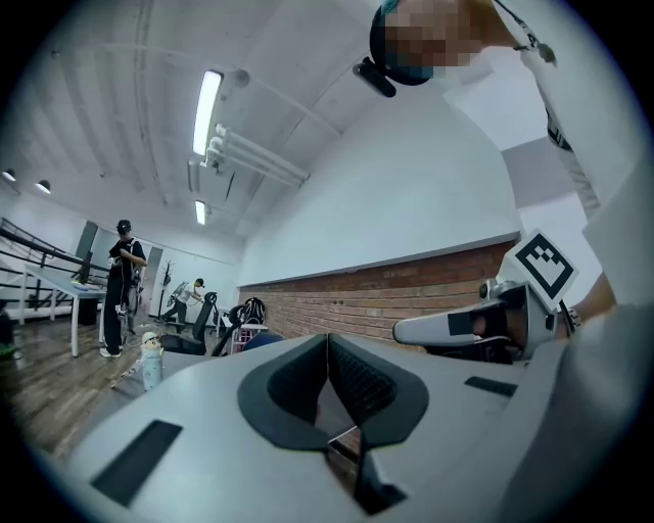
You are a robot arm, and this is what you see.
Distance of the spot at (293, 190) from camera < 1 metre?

No.

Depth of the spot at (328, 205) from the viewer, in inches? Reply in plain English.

From the lens, the spot at (328, 205) is about 57.9 inches away.

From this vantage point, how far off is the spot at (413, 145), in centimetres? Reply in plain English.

The spot at (413, 145) has a depth from the camera of 86.1 centimetres.

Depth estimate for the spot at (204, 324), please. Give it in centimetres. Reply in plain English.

The camera sees the spot at (204, 324) at a depth of 156.0 centimetres.

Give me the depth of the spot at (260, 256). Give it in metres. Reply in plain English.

In this image, the depth of the spot at (260, 256) is roughly 2.970 metres.

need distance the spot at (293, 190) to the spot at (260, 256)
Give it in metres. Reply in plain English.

In the real scene, the spot at (293, 190) and the spot at (260, 256) are separated by 1.469 metres, point to point.

